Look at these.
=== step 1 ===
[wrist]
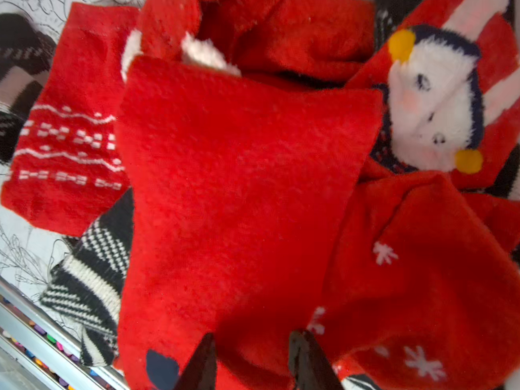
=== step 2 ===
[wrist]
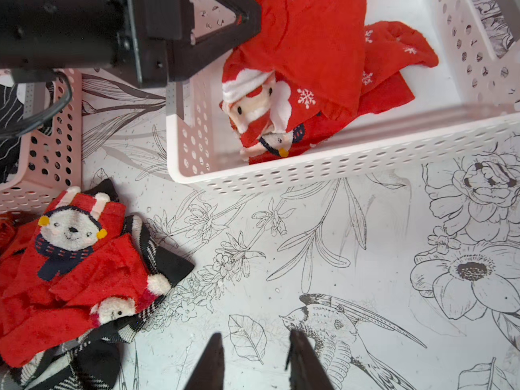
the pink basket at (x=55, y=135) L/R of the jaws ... left
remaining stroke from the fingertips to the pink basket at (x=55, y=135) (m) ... 0.253
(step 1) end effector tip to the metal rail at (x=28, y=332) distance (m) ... 0.255
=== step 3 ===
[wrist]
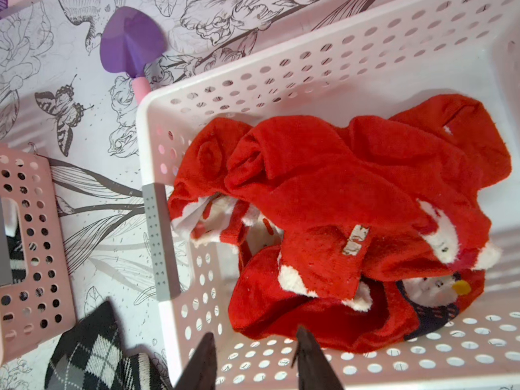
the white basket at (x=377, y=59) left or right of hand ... right
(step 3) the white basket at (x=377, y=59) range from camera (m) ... 0.215
